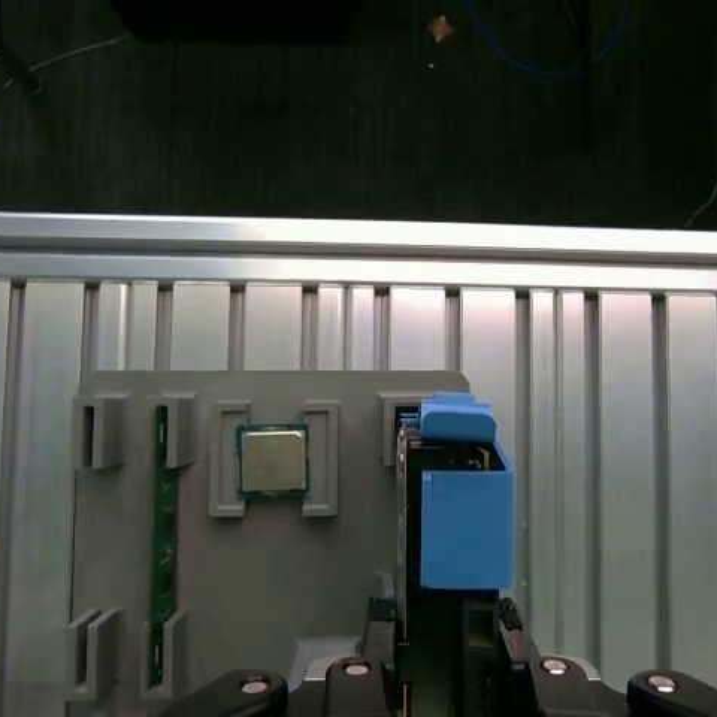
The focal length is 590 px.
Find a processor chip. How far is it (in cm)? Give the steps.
Pixel: (271, 451)
Endpoints: (237, 461), (305, 459)
Size in pixels = sqrt((305 - 237)**2 + (461 - 459)**2) = 68 px
Physical size ~ 3.4 cm
Depth = focal length * physical size / size in pixels = 590 * 3.4 / 68 = 29.5 cm
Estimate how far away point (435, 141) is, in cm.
113.0
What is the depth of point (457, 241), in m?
0.334
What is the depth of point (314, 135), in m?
1.113
